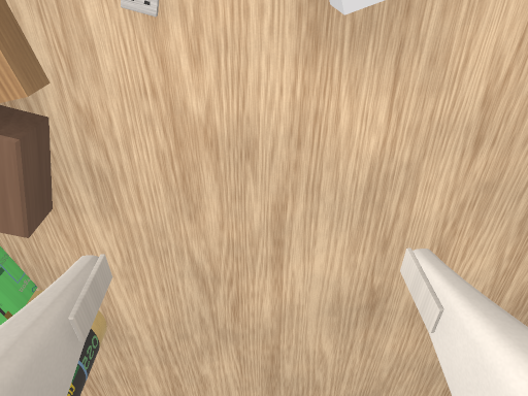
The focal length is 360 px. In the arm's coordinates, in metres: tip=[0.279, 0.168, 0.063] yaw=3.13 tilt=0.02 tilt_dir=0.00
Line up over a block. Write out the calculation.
Block: at (24, 171)
Spot straight below the gripper: (258, 137)
Offset right in the image ~ -0.106 m
Offset up in the image ~ -0.004 m
Image right, in the arm's axes = (cos(yaw), sin(yaw)) = (cos(3.13), sin(3.13)) = (-1.000, 0.012)
Image up, in the arm's axes = (-sin(yaw), cos(yaw)) = (-0.012, -1.000)
Move = offset right * image right + offset up * image up = -0.106 * (-1.000, 0.012) + (-0.004) * (-0.012, -1.000) = (0.106, 0.003) m
Goal = tip + move = (0.279, 0.168) + (0.106, 0.003) = (0.385, 0.171) m
Length of the move = sqrt(0.106**2 + 0.003**2) = 0.106 m
Already lined up (within 0.02 m)? 0.106 >= 0.02, so no
